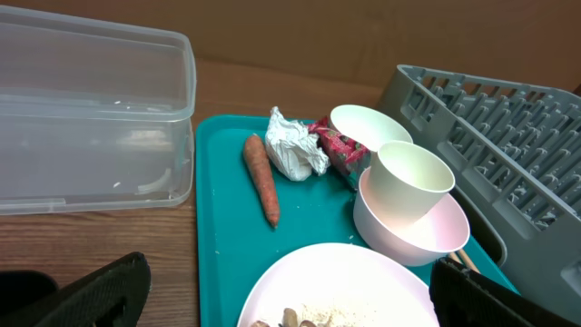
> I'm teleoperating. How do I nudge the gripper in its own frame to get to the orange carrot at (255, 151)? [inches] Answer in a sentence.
It's 1.6 in to the left, 2.6 in down and 9.6 in forward in the gripper's frame.
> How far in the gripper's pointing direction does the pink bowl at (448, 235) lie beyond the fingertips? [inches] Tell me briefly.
About 6.5 in along the axis.
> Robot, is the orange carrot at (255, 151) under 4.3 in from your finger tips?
No.
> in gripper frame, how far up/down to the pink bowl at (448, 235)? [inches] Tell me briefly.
The gripper should go 4.9 in down.
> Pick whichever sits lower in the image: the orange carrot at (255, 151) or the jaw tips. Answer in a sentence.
The jaw tips are lower in the image.
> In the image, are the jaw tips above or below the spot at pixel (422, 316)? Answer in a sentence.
The jaw tips appear above the spot at pixel (422, 316) in the image.
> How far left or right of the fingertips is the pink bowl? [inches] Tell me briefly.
Roughly 6.3 in to the right.
